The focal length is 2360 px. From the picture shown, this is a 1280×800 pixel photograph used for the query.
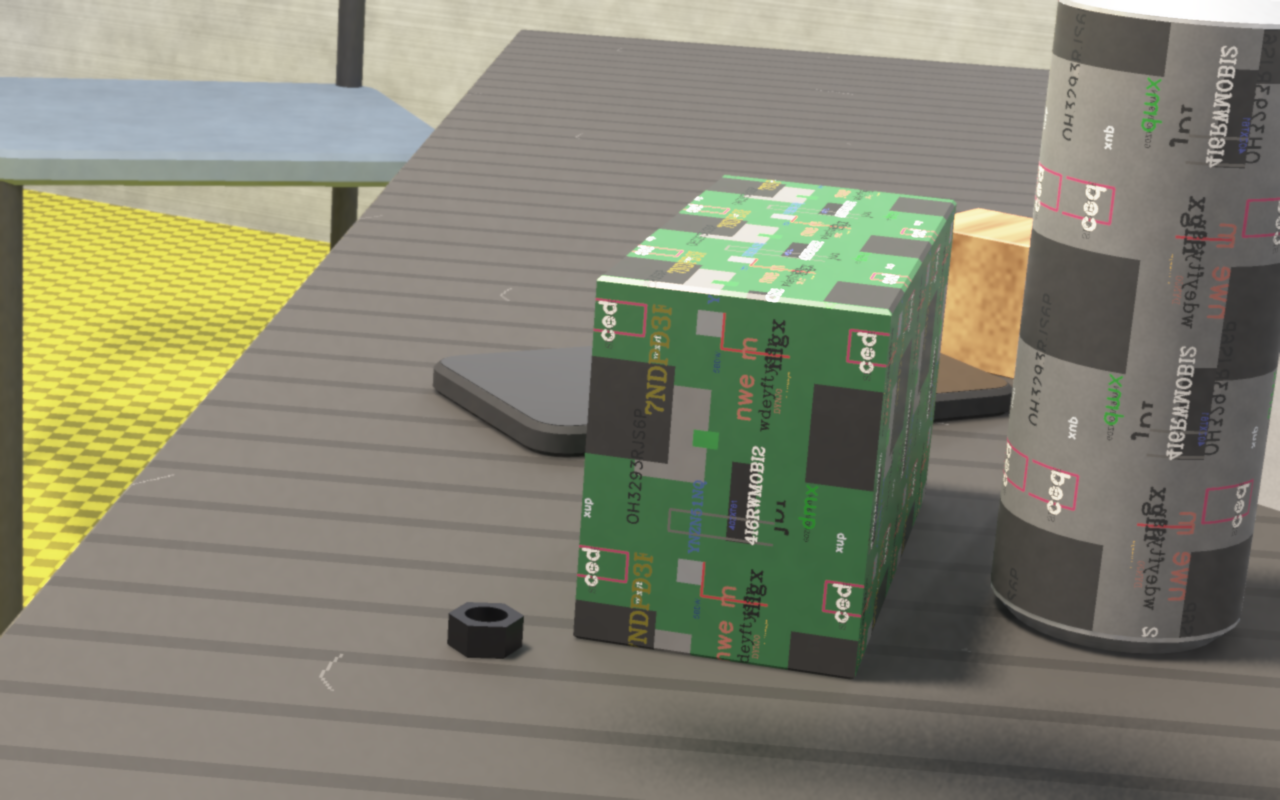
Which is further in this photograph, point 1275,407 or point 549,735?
point 1275,407

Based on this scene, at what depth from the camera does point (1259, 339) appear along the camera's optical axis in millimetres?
470

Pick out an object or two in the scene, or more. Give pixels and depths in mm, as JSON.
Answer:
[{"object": "box", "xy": [761, 423], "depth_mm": 451}]

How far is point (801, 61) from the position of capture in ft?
4.553

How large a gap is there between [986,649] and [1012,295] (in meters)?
0.229

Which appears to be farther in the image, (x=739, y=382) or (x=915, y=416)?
(x=915, y=416)

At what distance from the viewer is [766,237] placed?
499 millimetres

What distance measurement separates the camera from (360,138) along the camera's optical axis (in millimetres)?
2154

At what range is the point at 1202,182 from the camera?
1.494 ft

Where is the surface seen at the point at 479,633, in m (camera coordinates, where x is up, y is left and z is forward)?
(-0.045, 0.031, 0.456)

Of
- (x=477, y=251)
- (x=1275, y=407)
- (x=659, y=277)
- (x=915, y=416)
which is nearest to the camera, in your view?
(x=659, y=277)

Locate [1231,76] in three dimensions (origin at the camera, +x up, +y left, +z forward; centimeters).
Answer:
(6.2, -11.3, 45.0)

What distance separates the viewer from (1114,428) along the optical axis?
471 mm

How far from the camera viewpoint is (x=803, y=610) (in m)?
0.459

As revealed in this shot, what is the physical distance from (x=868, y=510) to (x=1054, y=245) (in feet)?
0.229

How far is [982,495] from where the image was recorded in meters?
0.584

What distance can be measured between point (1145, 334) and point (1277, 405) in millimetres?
135

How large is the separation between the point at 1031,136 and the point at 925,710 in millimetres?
755
